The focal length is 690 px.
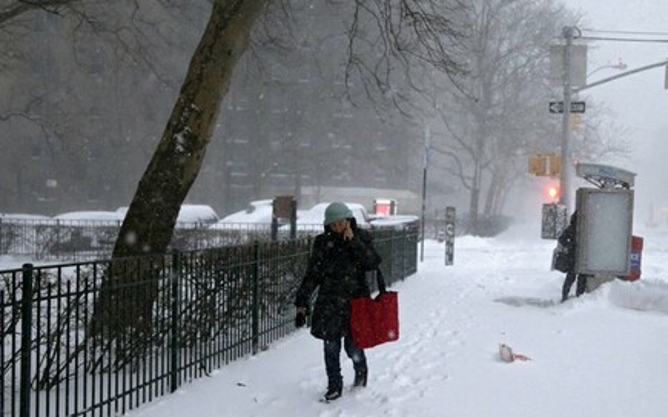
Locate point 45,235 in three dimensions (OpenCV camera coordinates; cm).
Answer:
(-967, 91, 2329)

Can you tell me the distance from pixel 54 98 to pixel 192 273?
3835 cm

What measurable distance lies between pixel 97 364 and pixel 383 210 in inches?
863

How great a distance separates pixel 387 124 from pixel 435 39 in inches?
1413

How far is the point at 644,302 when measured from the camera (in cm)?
1157

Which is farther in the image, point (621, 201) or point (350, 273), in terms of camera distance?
point (621, 201)

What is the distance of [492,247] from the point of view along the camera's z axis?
2749cm

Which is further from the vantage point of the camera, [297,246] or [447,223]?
[447,223]

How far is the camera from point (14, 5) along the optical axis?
53.9 feet

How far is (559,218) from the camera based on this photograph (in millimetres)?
17964

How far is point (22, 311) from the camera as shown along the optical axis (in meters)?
4.38

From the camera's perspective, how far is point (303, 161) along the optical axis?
4547 cm

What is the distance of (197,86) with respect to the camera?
25.7 ft

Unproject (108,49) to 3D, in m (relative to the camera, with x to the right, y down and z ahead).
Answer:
(-12.80, -9.00, 39.60)

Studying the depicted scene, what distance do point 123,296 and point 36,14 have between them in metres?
33.9

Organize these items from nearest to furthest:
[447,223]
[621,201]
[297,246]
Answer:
1. [297,246]
2. [621,201]
3. [447,223]

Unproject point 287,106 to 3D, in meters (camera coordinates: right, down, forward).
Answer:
(-2.95, -6.54, 44.50)

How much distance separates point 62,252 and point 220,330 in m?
17.7

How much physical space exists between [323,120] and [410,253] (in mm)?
30012

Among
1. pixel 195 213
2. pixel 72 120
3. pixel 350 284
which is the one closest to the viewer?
pixel 350 284

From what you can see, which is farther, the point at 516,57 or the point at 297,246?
the point at 516,57

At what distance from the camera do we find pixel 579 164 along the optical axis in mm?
12426

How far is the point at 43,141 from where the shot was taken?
44.7 metres
